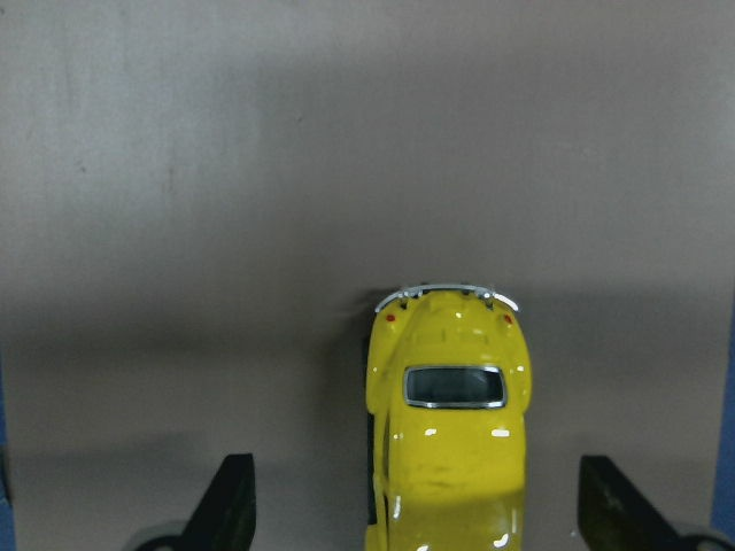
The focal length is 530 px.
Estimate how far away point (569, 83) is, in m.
0.156
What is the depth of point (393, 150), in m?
0.160
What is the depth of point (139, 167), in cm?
16.2
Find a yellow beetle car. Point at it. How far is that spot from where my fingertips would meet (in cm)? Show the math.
Where the fingertips would meet: at (411, 468), depth ≈ 16.0 cm
Yellow beetle car: at (448, 378), depth ≈ 13.1 cm
Forward = object depth − fingertip depth = 13.1 − 16.0 = -2.9 cm
Right of the fingertips ≈ 0.7 cm
Down from the fingertips ≈ -3.3 cm
Straight-line distance = √(forward² + right² + down²) = √((-2.9)² + 0.7² + (-3.3)²) = 4.4 cm
